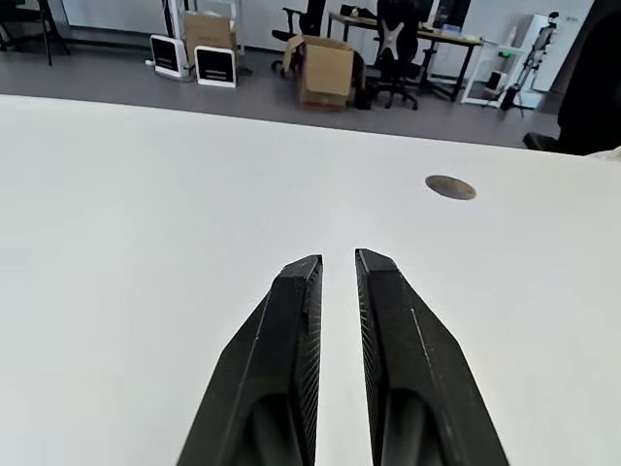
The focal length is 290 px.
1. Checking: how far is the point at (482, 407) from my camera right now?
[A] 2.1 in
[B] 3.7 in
[A] 2.1 in
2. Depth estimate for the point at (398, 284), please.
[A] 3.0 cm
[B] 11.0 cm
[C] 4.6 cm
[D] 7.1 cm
[D] 7.1 cm
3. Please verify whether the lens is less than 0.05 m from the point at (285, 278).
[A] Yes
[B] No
[B] No
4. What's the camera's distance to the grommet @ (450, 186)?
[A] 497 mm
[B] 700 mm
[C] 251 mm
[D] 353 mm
[D] 353 mm
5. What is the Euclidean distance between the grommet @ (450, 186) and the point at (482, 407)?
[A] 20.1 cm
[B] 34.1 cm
[B] 34.1 cm
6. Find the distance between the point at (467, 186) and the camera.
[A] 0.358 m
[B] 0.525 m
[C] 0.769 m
[A] 0.358 m
